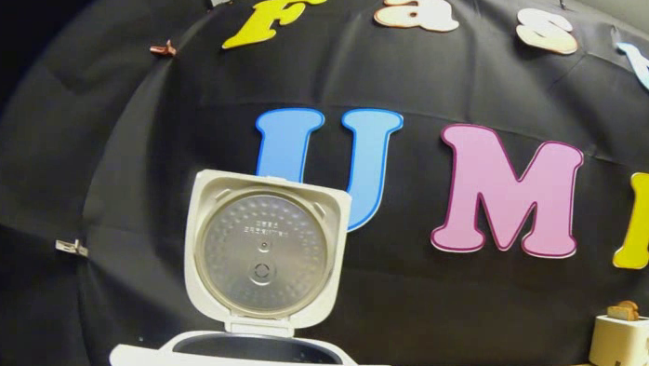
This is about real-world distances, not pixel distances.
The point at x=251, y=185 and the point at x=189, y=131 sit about 46.4 centimetres from each other.
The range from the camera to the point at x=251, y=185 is 42.1 centimetres.
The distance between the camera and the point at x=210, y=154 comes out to 71.8 centimetres.
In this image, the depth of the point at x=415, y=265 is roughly 55.9 centimetres.
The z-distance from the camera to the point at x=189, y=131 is 75.4 centimetres.
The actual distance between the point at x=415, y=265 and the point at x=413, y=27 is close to 68.5 centimetres.
